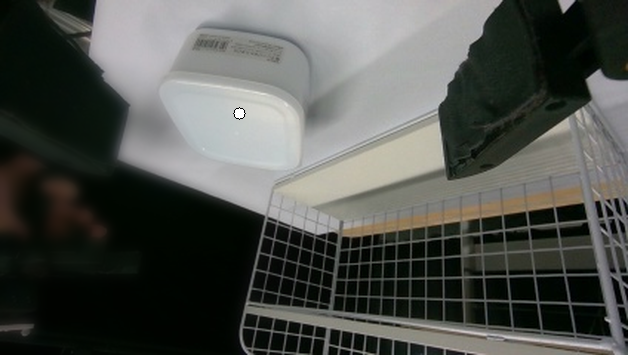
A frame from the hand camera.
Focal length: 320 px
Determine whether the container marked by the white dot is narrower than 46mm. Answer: no
